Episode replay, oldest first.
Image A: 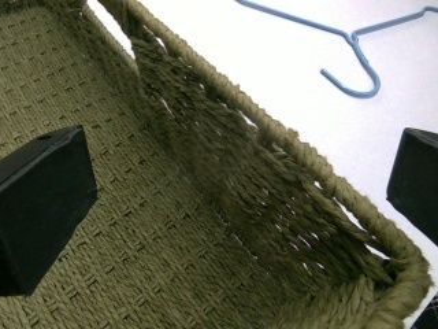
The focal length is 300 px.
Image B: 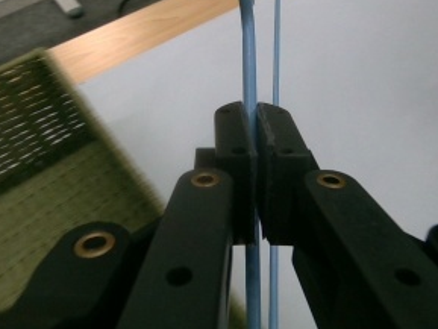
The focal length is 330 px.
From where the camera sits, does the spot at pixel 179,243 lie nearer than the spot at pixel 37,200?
Yes.
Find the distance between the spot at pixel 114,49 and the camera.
45.0 cm.
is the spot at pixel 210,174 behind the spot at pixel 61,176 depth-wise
No.
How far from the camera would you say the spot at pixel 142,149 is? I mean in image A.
22.2 cm.
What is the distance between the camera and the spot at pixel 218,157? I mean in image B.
8.9 cm.
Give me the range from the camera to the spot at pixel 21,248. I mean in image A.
6.1 cm.
